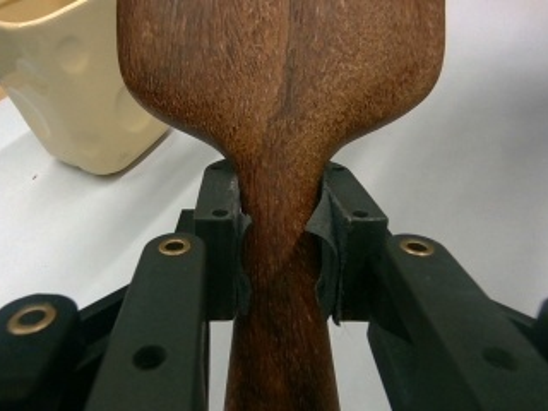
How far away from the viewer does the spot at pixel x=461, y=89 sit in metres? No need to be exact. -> Roughly 0.29 metres.
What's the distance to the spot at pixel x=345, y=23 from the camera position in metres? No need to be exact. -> Roughly 0.10 metres.
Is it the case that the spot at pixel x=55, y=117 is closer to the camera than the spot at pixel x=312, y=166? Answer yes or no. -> No.
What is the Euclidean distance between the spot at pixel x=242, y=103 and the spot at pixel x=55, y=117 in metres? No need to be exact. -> Roughly 0.17 metres.
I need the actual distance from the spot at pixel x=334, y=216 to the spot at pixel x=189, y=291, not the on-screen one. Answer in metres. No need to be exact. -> Roughly 0.04 metres.
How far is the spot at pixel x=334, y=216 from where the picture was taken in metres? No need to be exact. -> Roughly 0.09 metres.
